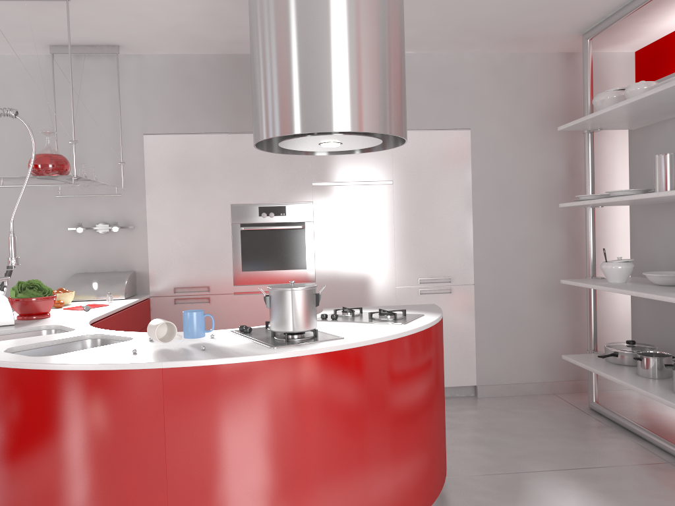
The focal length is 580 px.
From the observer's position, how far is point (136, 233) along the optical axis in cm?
420

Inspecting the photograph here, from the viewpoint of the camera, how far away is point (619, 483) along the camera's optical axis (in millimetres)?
2890

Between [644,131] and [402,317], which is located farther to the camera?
[644,131]

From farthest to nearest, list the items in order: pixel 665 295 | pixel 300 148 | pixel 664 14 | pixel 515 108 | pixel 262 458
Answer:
pixel 515 108
pixel 664 14
pixel 665 295
pixel 300 148
pixel 262 458

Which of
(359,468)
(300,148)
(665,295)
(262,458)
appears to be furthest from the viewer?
(665,295)

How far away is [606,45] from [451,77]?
3.75 feet

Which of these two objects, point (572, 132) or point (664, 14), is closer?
point (664, 14)

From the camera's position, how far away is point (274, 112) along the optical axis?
222 cm

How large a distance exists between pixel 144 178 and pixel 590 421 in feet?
11.4

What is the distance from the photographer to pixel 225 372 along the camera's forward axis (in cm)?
191

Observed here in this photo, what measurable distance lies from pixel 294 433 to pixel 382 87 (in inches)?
51.4

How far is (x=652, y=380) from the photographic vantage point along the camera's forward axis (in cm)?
323

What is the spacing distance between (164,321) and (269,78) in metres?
0.99

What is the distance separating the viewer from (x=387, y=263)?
4.36 m

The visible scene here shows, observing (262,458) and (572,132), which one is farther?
(572,132)

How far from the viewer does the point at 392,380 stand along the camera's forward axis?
2.26 meters

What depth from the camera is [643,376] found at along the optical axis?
330 cm

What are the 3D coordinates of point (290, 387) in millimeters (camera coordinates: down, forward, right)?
(459, 1989, -160)

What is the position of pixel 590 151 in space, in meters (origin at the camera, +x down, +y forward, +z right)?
(-0.69, 3.98, 1.72)

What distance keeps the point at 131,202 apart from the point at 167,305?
78 centimetres

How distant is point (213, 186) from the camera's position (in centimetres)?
424

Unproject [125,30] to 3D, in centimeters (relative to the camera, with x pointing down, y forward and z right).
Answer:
(-141, 369, -134)

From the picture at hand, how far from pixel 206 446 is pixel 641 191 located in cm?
270
